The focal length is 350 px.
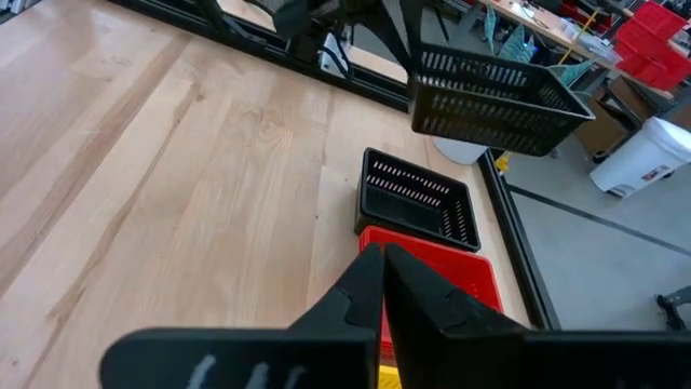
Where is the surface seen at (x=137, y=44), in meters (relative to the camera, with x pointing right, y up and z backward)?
(-0.295, 0.216, -0.492)

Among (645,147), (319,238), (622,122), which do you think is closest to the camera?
(319,238)

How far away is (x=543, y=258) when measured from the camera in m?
1.967

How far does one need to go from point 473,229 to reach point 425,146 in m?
0.227

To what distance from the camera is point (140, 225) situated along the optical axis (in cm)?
33.1

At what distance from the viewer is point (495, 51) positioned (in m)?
0.521

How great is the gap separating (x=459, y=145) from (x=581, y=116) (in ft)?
1.031

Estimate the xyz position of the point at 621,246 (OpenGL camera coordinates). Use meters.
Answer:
(1.896, -0.341, -2.383)

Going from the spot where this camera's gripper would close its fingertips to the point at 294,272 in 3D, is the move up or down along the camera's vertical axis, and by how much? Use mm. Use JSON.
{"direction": "down", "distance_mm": 60}

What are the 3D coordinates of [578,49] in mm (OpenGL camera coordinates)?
(1459, 930, -2175)

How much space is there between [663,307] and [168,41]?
287.8cm

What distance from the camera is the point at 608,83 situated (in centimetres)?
329.8

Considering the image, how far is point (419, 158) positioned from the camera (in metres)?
0.583

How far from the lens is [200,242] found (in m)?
0.343

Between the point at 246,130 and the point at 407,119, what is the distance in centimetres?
31.0

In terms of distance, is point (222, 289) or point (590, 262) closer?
point (222, 289)

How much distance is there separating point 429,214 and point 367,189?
9.7 centimetres

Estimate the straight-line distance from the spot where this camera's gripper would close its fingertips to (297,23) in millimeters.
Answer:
230

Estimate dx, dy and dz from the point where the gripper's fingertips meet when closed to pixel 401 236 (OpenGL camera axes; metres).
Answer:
(0.045, -0.021, -0.245)

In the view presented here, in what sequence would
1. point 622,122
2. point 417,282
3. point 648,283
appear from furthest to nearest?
point 622,122
point 648,283
point 417,282

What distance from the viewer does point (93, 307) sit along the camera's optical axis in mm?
275

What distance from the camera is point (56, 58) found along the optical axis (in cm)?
42.0

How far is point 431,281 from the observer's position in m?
0.077

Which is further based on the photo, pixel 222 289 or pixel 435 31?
pixel 435 31

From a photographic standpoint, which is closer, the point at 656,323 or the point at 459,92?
the point at 459,92

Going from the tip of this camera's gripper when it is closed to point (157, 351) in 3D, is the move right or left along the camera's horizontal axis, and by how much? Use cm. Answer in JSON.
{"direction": "left", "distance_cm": 2.9}

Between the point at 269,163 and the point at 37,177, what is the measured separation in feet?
0.744
